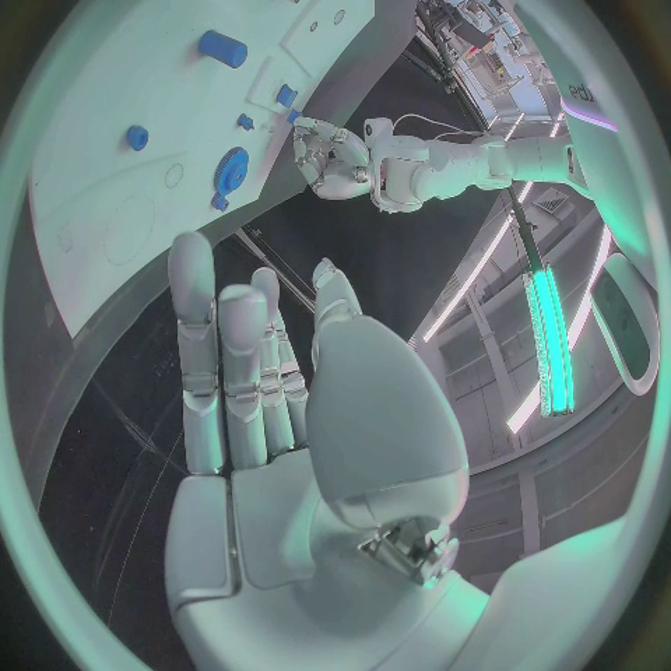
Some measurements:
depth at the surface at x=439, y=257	1.18 metres
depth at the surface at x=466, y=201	1.00 metres
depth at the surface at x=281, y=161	0.36 metres
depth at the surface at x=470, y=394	2.11 metres
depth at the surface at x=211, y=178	0.19 metres
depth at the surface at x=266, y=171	0.33 metres
